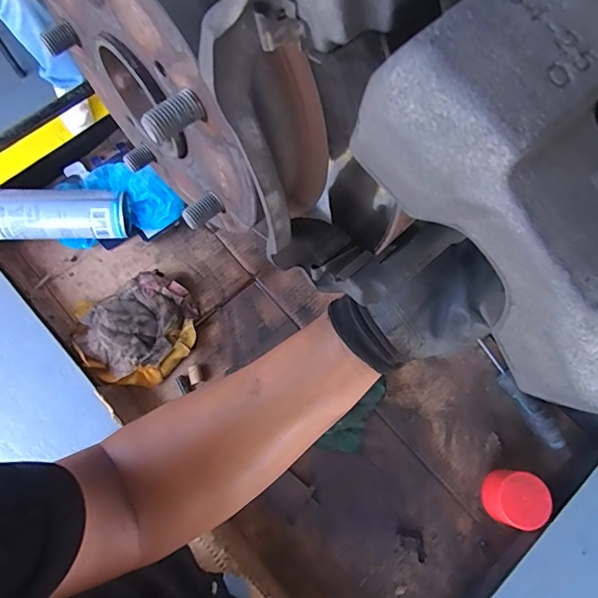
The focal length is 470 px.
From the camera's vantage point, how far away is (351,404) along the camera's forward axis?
34.1 cm

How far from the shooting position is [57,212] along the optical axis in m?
0.613

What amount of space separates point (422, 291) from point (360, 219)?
0.086 m

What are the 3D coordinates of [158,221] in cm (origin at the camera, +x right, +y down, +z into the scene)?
(-19.2, -10.5, 64.4)

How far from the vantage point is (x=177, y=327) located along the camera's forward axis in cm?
62.5

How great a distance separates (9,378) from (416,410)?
4.183 feet

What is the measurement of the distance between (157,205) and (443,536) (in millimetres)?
559

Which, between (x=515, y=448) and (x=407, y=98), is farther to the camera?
(x=515, y=448)

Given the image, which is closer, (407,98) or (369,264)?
(407,98)

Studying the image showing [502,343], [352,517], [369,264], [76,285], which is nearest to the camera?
[502,343]

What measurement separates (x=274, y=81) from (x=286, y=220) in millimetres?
50

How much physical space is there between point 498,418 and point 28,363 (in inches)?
52.72

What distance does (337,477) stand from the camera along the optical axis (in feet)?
1.961

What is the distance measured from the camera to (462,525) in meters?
0.590

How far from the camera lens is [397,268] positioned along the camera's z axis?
22.5 centimetres

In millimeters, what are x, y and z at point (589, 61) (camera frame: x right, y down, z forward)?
(63, -51, 102)

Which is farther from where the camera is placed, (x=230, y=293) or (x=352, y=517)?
(x=230, y=293)

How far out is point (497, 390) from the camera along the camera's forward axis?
642mm

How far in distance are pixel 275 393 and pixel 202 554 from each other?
308 millimetres

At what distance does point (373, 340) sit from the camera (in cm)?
31.5

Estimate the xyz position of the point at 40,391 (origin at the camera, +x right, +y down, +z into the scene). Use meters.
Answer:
(-0.764, 0.274, 1.397)

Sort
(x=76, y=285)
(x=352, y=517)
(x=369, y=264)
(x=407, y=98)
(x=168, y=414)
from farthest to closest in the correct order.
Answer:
(x=76, y=285) → (x=352, y=517) → (x=168, y=414) → (x=369, y=264) → (x=407, y=98)

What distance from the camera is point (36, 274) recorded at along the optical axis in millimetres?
654
